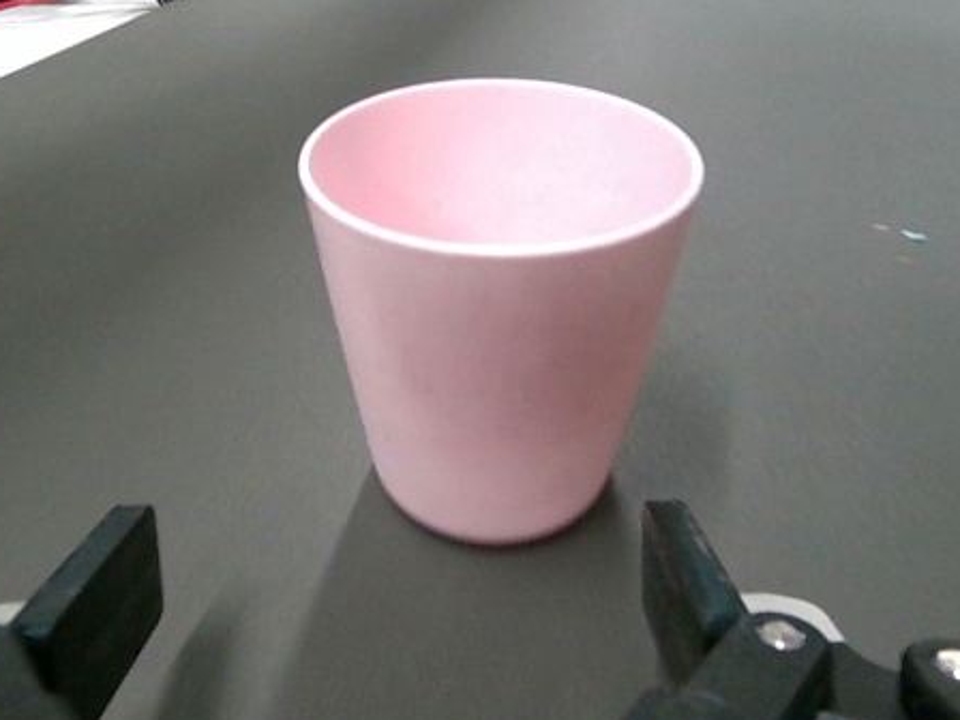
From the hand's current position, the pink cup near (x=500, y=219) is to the right.
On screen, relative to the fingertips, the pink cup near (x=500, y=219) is higher.
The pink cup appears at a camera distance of 8 inches.
